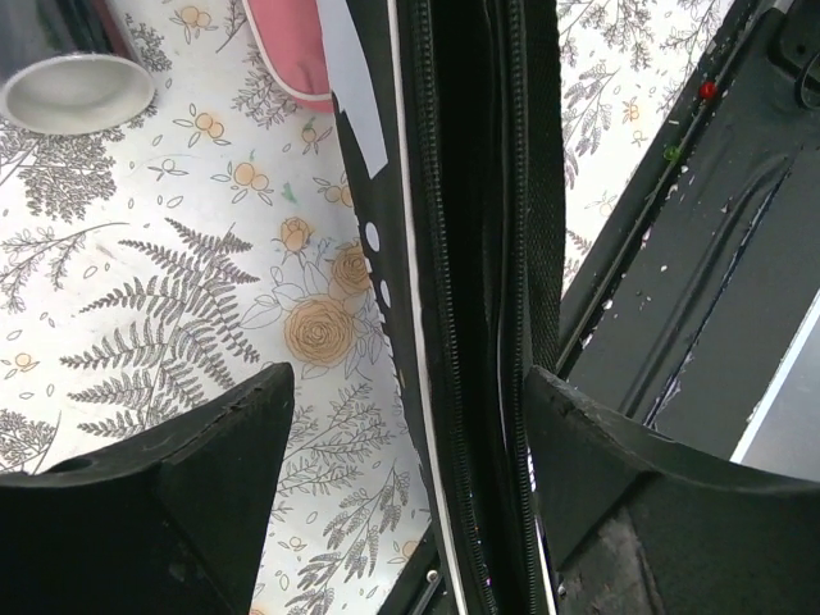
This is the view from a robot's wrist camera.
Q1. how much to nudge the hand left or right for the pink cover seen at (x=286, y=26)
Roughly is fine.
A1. Left by 64 millimeters.

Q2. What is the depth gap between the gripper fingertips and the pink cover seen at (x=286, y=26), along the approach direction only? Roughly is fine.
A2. 197 millimeters.

